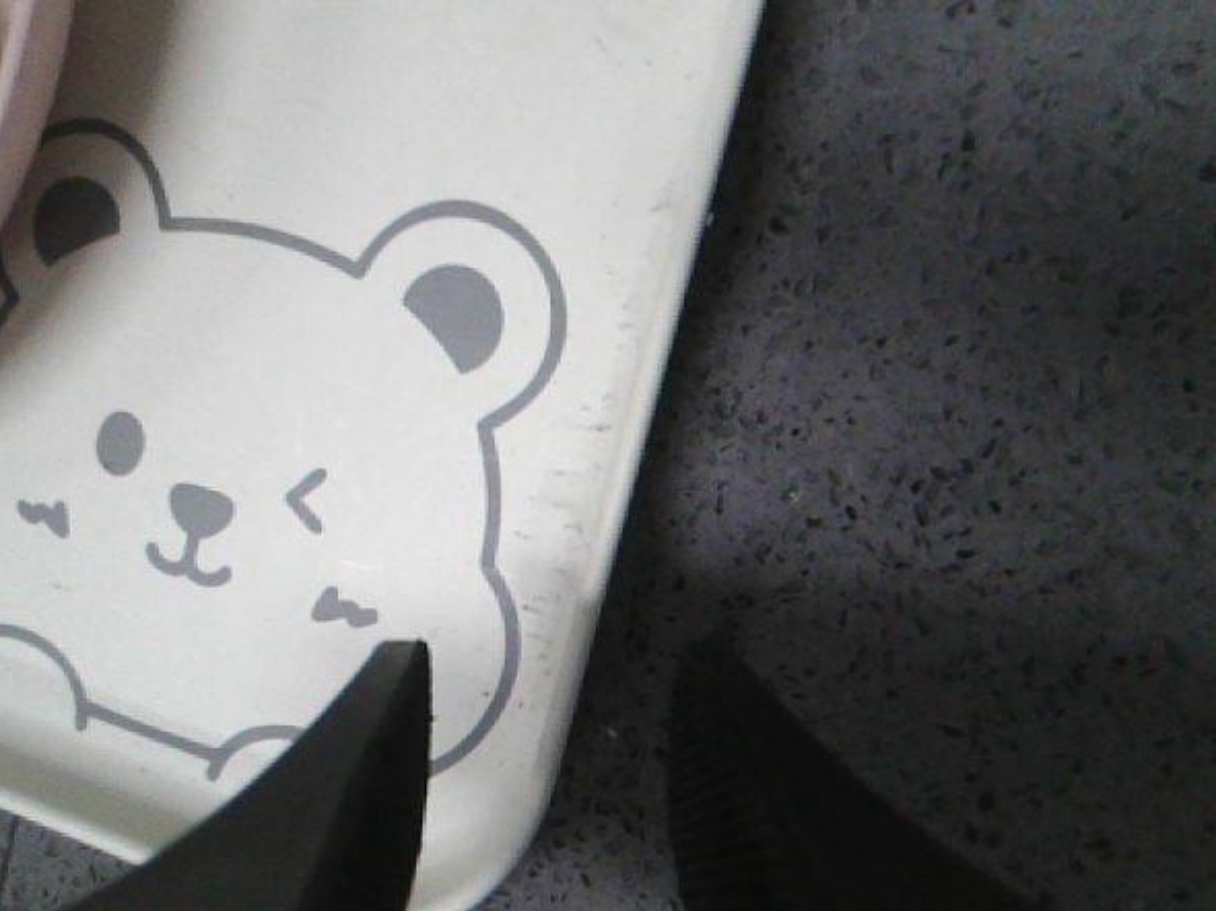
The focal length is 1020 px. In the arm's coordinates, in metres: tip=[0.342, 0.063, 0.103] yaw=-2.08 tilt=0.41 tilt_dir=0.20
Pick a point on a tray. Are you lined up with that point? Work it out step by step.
Tray: at (283, 392)
Spot straight below the gripper: (611, 650)
Gap right in the image ≈ -0.056 m
Gap up in the image ≈ 0.037 m
Image right, in the arm's axes = (cos(yaw), sin(yaw)) = (cos(-2.08), sin(-2.08)) = (-0.487, -0.873)
Image up, in the arm's axes = (-sin(yaw), cos(yaw)) = (0.873, -0.487)
Move = gap right * image right + gap up * image up = -0.056 * (-0.487, -0.873) + 0.037 * (0.873, -0.487) = (0.060, 0.031) m
Goal = tip + move = (0.342, 0.063) + (0.060, 0.031) = (0.402, 0.094) m
Distance to move = sqrt(0.060^2 + 0.031^2) = 0.068 m
Lined up (within 0.02 m)? 0.068 >= 0.02, so no
